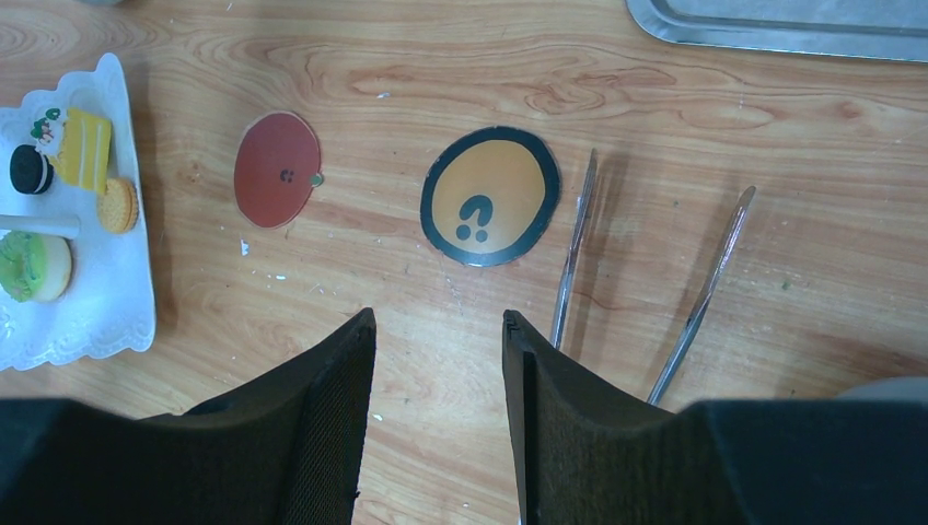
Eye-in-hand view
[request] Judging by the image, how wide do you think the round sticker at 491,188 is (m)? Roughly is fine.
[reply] 0.08 m
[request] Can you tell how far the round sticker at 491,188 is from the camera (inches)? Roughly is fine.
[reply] 11 in
